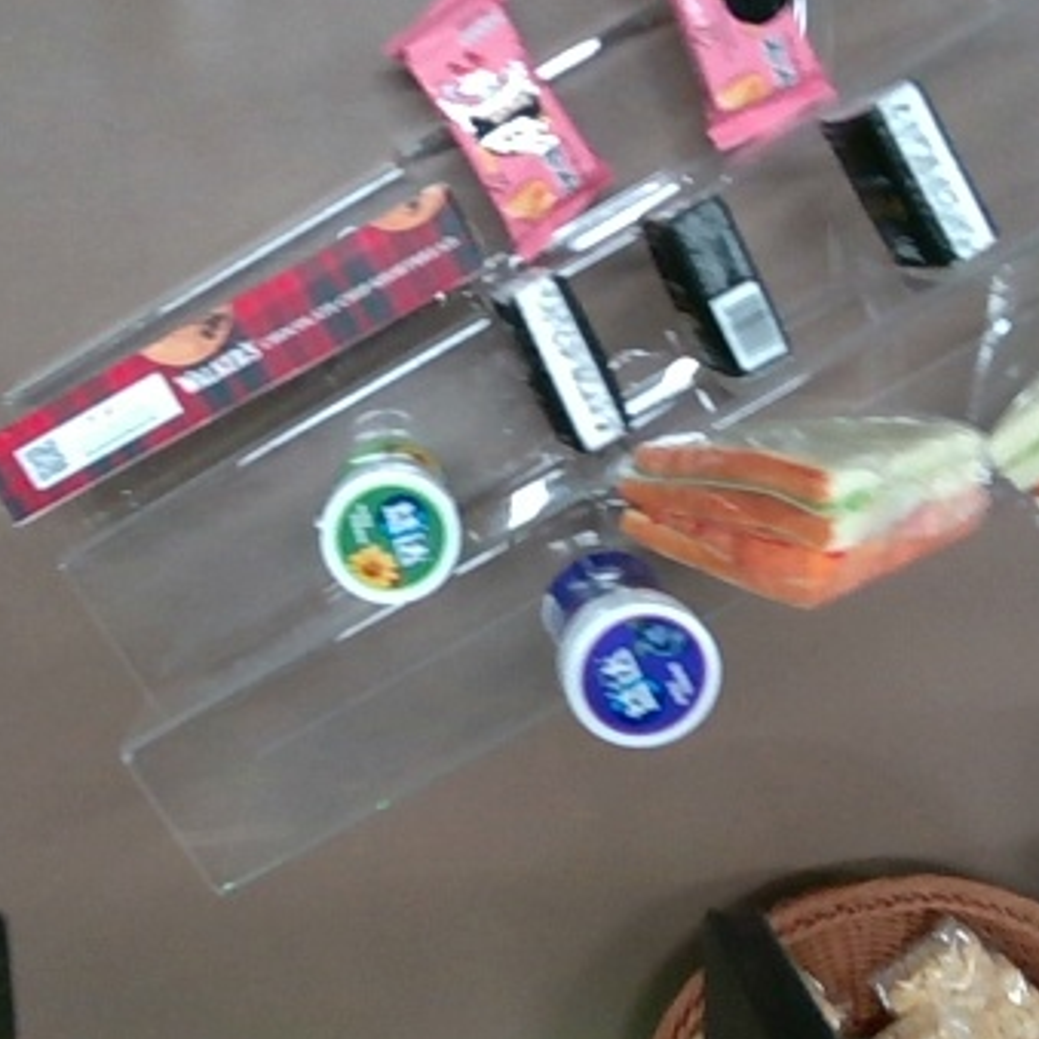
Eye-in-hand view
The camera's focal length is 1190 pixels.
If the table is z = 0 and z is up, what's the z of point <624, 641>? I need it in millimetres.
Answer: 232 millimetres
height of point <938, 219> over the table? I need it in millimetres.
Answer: 142 millimetres
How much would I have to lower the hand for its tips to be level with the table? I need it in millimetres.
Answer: 482 millimetres
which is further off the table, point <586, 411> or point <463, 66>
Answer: point <586, 411>
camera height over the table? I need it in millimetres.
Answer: 622 millimetres
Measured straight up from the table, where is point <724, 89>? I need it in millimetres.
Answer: 64 millimetres
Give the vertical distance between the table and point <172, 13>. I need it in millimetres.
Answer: 0 millimetres
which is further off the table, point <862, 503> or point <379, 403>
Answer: point <862, 503>
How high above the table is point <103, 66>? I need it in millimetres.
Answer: 0 millimetres
